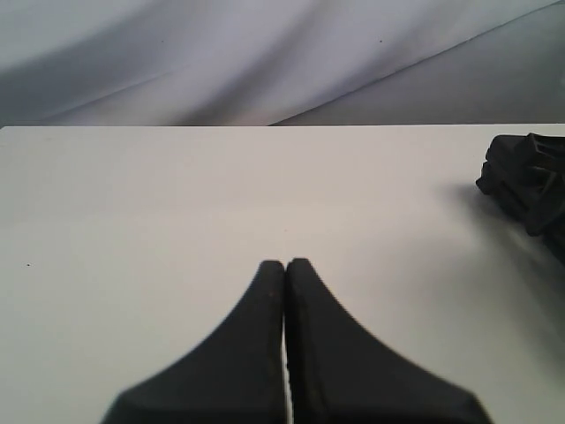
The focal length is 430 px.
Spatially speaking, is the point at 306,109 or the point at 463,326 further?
the point at 306,109

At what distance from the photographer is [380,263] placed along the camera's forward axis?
0.407m

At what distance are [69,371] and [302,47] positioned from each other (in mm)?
713

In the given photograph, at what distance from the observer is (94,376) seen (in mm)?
313

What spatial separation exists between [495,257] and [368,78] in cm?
57.1

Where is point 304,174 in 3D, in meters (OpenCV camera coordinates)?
(0.030, -0.023, 0.550)

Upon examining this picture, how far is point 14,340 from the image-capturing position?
342 mm

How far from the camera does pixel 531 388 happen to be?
297 millimetres

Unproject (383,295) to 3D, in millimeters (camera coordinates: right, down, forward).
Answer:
(88, 88, 372)

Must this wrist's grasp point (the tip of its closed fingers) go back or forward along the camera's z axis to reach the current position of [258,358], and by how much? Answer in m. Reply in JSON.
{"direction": "back", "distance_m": 0.051}

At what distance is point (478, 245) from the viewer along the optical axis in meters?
0.425

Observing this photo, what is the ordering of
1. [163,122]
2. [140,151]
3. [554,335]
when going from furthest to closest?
[163,122]
[140,151]
[554,335]

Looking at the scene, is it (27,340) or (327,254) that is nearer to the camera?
(27,340)

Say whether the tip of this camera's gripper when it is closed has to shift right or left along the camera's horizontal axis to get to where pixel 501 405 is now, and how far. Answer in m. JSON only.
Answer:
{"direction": "right", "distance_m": 0.143}

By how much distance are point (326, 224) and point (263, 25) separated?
528 mm

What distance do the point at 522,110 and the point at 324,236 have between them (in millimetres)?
714

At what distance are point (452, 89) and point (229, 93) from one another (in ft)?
1.524

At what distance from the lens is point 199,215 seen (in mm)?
479

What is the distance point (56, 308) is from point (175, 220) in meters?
0.145

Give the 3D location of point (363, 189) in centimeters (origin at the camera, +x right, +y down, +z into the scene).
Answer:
(9.8, -0.3, 51.6)

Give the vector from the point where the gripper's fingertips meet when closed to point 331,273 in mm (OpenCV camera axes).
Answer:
(45, 42, 277)

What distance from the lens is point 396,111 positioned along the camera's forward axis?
3.080 ft

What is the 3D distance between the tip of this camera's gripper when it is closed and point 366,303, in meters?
0.262

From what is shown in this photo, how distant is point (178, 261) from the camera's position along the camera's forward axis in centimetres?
41.5

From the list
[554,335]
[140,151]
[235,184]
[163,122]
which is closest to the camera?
[554,335]

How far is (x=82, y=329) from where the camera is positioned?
0.350 meters
